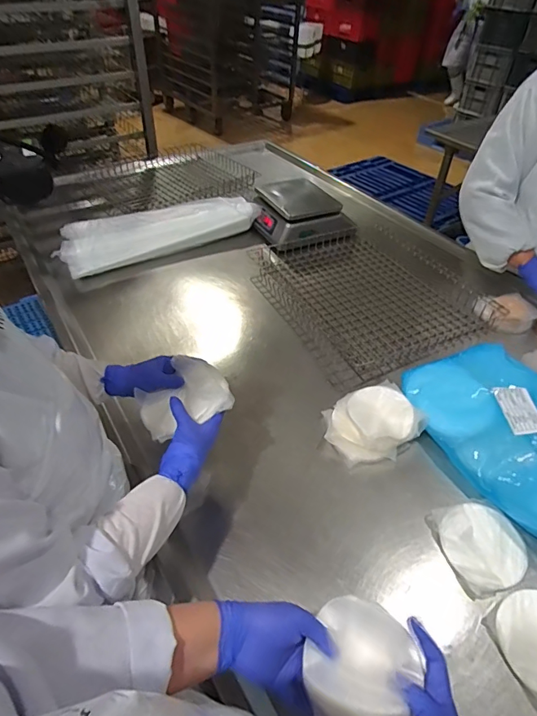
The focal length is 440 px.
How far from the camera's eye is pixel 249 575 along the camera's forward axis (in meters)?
0.658

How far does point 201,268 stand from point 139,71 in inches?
39.74

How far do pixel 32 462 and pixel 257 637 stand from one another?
0.297m

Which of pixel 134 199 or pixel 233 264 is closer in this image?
pixel 233 264

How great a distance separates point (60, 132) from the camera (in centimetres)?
184.7

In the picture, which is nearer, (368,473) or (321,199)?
(368,473)

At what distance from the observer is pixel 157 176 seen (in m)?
1.677

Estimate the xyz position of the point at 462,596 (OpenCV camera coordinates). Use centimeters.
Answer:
(27.8, 34.1, 63.0)

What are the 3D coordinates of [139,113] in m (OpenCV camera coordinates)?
(-0.530, -1.005, 1.812)

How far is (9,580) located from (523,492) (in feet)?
2.293

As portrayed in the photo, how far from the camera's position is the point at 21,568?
0.406 meters

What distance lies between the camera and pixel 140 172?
1.717 m

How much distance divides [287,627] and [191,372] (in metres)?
0.401

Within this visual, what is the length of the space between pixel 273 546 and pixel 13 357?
18.25 inches

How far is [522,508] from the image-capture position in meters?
0.687

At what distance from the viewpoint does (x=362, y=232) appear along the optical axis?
1345 millimetres

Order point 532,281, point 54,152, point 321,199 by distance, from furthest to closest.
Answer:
1. point 54,152
2. point 321,199
3. point 532,281

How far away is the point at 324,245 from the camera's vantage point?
1299 mm

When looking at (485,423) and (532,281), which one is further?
(532,281)

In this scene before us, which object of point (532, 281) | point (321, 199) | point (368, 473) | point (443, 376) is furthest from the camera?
point (321, 199)

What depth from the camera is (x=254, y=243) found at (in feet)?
4.256

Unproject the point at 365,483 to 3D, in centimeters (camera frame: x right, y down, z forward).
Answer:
(16.7, 21.7, 76.2)

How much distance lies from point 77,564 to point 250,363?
559 mm
